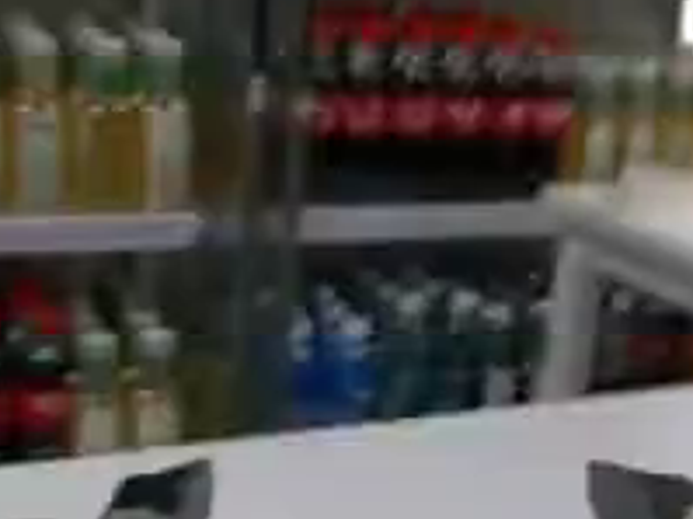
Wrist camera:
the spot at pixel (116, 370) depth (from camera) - 135.1 cm.
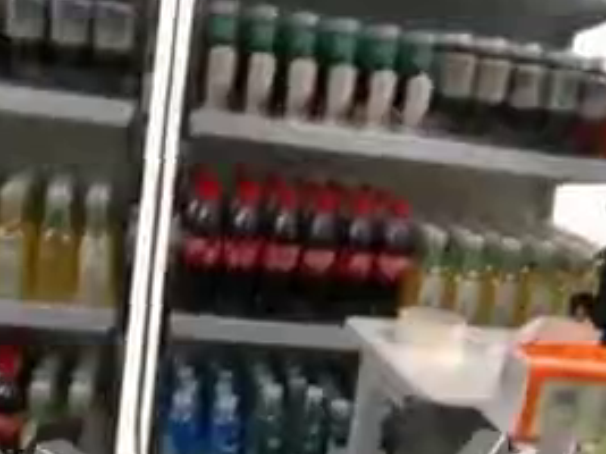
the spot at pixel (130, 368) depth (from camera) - 118.3 cm.
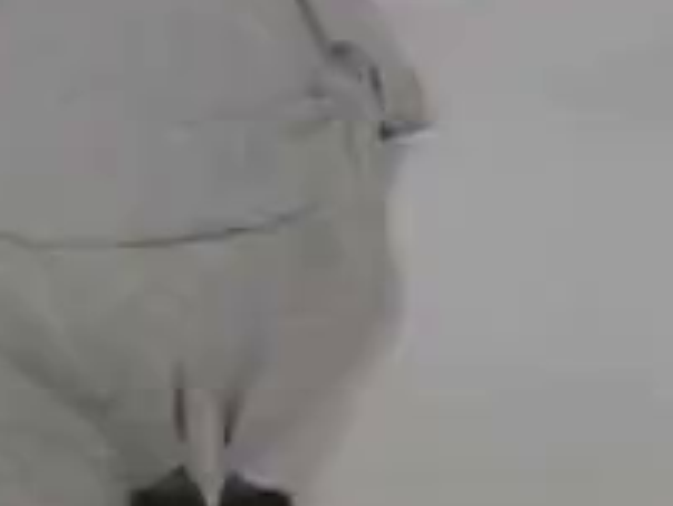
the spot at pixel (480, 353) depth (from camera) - 29.1 cm.
